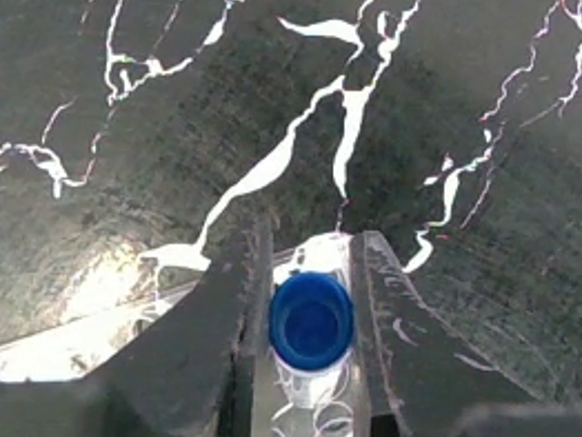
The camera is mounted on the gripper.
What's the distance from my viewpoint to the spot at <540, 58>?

23.8 cm

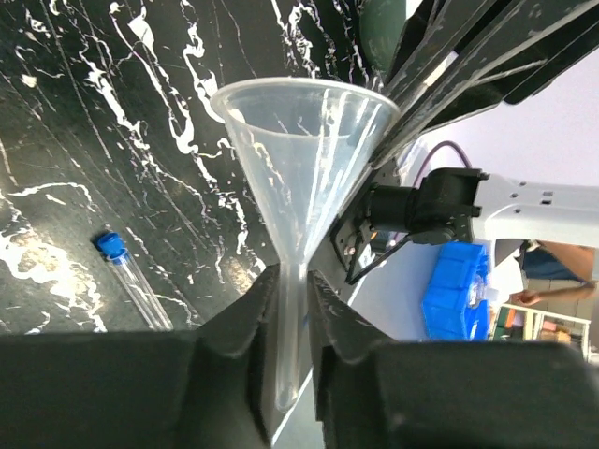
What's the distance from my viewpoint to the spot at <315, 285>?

11.8 cm

